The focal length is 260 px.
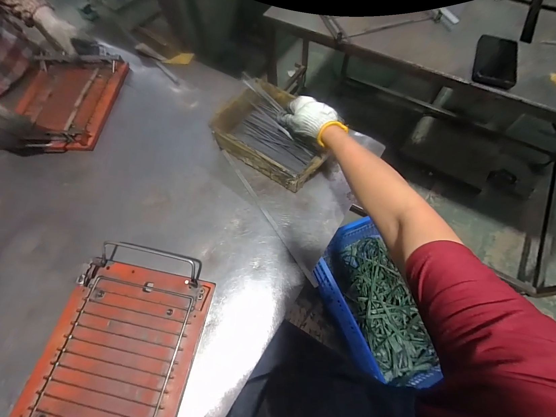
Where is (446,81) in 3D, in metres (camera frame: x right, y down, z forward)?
(0.890, -0.671, 1.366)

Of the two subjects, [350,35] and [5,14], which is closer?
[350,35]

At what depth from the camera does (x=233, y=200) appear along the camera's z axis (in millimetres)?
546

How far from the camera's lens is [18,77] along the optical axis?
718mm

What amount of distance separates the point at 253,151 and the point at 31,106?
61.8cm

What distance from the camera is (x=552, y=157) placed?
1.219 meters

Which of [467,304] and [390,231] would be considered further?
[390,231]

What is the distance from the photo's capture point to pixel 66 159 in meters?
0.603

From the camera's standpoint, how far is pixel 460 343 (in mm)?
194

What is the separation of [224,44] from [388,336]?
1.672 m

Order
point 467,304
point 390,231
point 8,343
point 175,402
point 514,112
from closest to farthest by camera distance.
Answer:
point 467,304 → point 390,231 → point 175,402 → point 8,343 → point 514,112

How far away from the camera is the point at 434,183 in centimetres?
129.2

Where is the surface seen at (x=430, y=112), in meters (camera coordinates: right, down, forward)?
(0.787, -0.496, 1.333)

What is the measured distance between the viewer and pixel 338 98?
1614mm

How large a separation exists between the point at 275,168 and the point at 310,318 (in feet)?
2.678

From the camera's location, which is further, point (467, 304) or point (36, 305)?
point (36, 305)

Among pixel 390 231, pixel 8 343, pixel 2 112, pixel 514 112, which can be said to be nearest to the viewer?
pixel 390 231

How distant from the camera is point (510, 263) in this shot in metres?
1.127

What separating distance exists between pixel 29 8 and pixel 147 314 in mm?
799

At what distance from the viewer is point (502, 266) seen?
114.4cm

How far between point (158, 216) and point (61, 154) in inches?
12.12

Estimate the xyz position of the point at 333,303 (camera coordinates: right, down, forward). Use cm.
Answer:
(21.1, 36.4, 98.5)

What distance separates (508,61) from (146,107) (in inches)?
33.40
